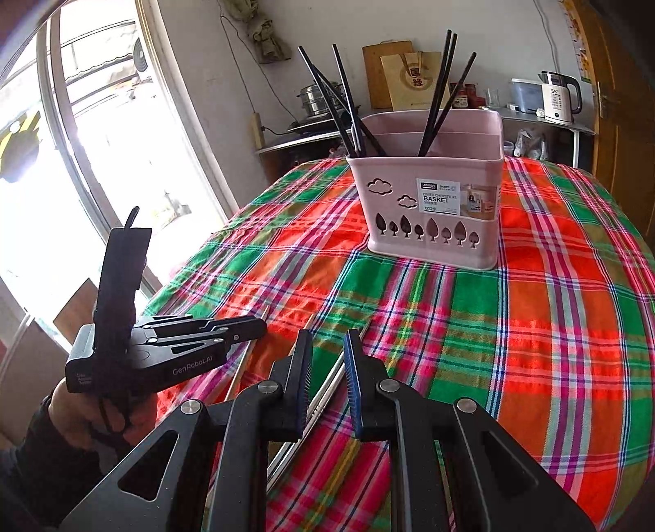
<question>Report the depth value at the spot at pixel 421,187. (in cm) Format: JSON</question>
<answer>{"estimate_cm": 19.8}</answer>
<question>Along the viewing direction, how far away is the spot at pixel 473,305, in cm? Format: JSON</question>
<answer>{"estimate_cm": 18.7}</answer>
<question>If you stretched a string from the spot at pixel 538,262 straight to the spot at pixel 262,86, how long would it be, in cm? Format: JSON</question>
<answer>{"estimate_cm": 170.5}</answer>
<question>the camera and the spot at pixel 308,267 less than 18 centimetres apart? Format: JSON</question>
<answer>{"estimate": false}</answer>
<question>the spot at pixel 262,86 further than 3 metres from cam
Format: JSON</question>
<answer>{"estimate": false}</answer>
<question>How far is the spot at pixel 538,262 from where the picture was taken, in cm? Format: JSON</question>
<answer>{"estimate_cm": 18.7}</answer>
